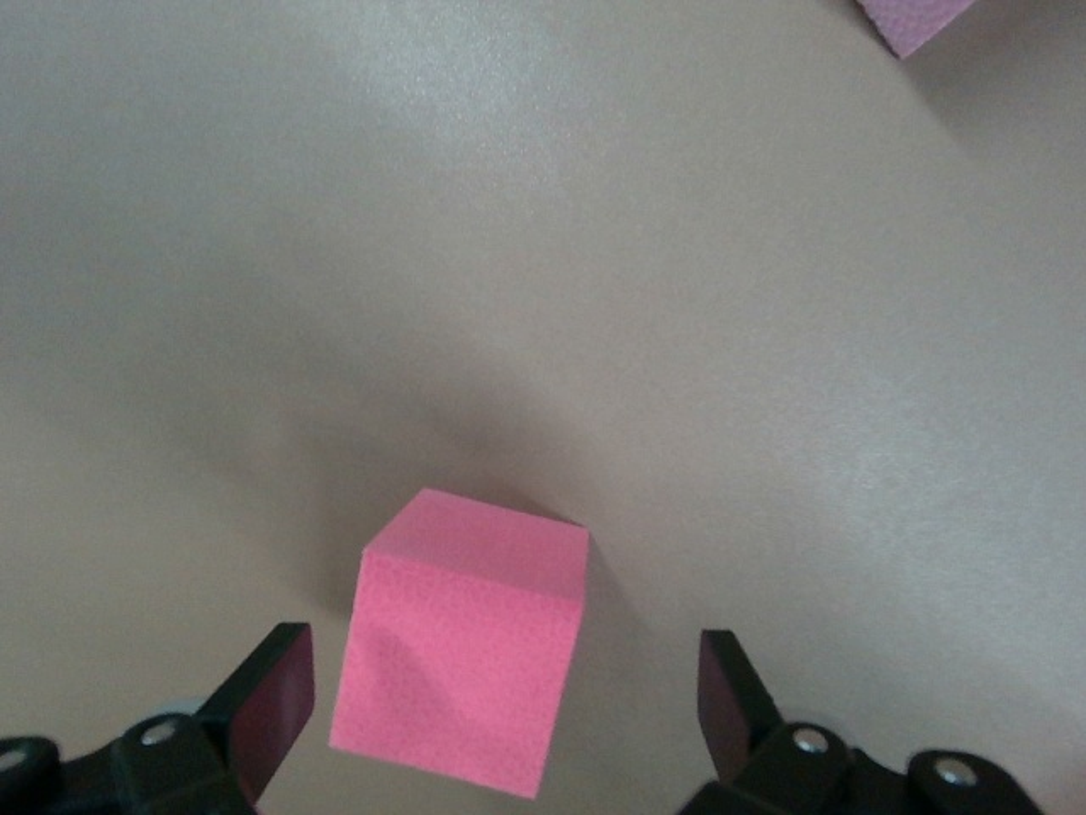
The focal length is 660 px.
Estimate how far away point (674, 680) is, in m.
0.233
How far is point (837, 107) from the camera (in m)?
0.202
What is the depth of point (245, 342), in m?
0.226
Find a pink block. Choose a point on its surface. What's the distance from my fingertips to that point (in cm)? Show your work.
Where the fingertips would meet: pixel (507, 663), depth ≈ 16.4 cm
Pink block: pixel (469, 601), depth ≈ 17.1 cm
Ahead = object depth − fingertip depth = 17.1 − 16.4 = 0.7 cm
Right of the fingertips ≈ -1.0 cm
Down from the fingertips ≈ -1.4 cm
Straight-line distance = √(ahead² + right² + down²) = √(0.7² + (-1.0)² + (-1.4)²) = 1.9 cm
